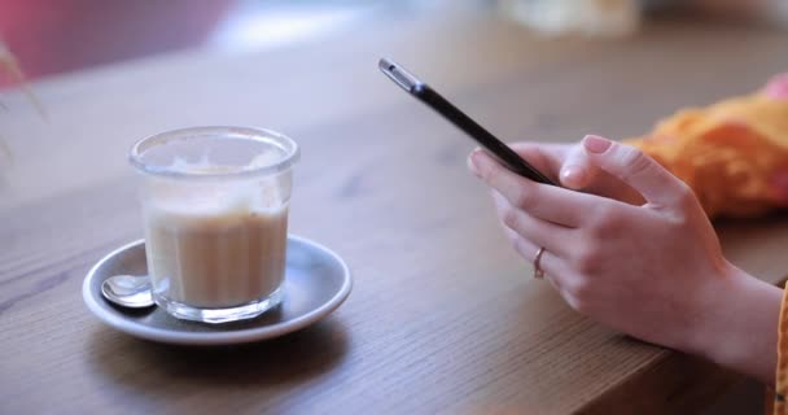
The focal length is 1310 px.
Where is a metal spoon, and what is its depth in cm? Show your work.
Pixel: (128, 291)
Endpoints: (101, 285), (152, 296)
Apparent size = sqrt((152 - 101)^2 + (296 - 285)^2) = 52 px
Actual size ≈ 2.8 cm
Depth = focal length * actual size / apparent size = 1310 * 2.8 / 52 = 70.5 cm
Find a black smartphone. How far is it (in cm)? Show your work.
Pixel: (462, 121)
Endpoints: (380, 60), (556, 184)
Apparent size = sqrt((556 - 380)^2 + (184 - 60)^2) = 215 px
Actual size ≈ 11.0 cm
Depth = focal length * actual size / apparent size = 1310 * 11.0 / 215 = 67.0 cm
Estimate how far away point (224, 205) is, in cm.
67.5
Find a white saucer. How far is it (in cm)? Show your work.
Pixel: (292, 315)
Endpoints: (87, 305), (349, 292)
Apparent size = sqrt((349 - 87)^2 + (305 - 292)^2) = 262 px
Actual size ≈ 14.3 cm
Depth = focal length * actual size / apparent size = 1310 * 14.3 / 262 = 71.5 cm
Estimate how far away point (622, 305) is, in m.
0.718
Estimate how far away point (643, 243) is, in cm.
70.7
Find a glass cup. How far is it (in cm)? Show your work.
Pixel: (215, 218)
Endpoints: (215, 127), (215, 322)
Apparent size = 322 - 127 = 195 px
Actual size ≈ 10.2 cm
Depth = focal length * actual size / apparent size = 1310 * 10.2 / 195 = 68.5 cm
